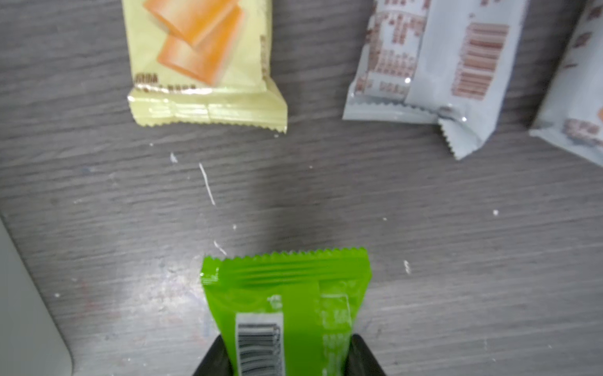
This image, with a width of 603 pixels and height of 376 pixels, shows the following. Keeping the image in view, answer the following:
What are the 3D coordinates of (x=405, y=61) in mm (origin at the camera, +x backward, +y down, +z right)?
(-86, -38, 33)

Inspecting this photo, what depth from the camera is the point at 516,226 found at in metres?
0.115

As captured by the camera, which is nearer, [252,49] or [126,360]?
[252,49]

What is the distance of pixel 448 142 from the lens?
9.8cm

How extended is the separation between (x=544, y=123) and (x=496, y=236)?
0.046 metres

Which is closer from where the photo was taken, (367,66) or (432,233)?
(367,66)

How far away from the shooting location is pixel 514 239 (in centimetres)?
11.6

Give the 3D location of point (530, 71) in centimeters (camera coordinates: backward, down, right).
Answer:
(-10.1, -4.1, 8.6)

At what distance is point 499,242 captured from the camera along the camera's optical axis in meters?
0.116

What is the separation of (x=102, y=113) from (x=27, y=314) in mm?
90

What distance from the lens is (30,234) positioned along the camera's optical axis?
0.109 meters

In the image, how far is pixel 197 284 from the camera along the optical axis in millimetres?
117

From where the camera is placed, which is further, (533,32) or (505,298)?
(505,298)

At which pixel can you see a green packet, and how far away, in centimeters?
[299, 327], 6.8 centimeters

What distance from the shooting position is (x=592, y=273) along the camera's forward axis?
0.120 metres

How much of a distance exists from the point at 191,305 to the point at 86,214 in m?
0.057

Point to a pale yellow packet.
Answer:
(201, 43)

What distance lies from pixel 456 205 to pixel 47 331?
190mm

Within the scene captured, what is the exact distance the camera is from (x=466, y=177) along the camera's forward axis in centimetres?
10.9
